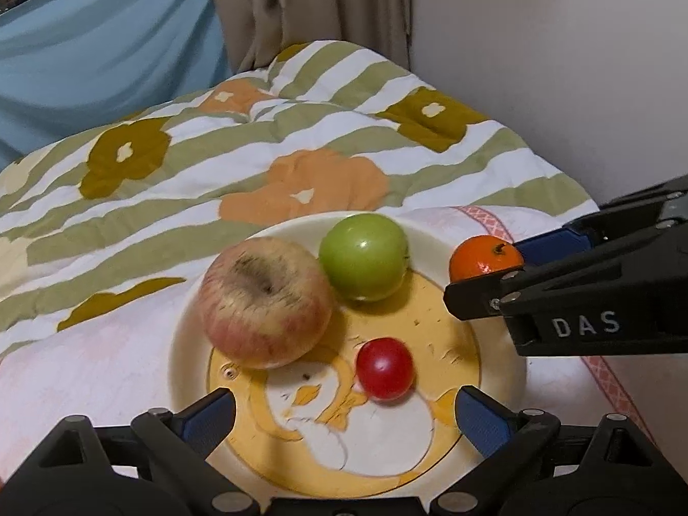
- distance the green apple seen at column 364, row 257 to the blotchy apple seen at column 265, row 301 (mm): 65
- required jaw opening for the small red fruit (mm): 31
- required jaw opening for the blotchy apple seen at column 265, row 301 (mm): 69
